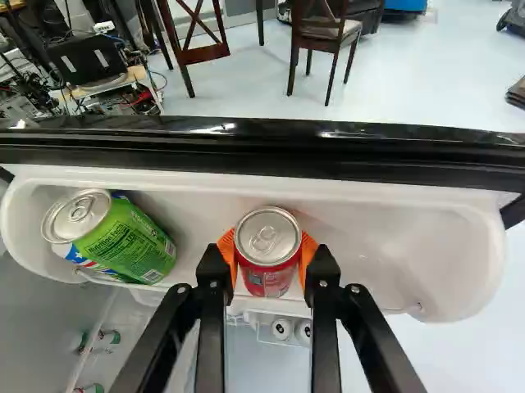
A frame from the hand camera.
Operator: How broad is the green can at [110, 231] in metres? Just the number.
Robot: 0.061
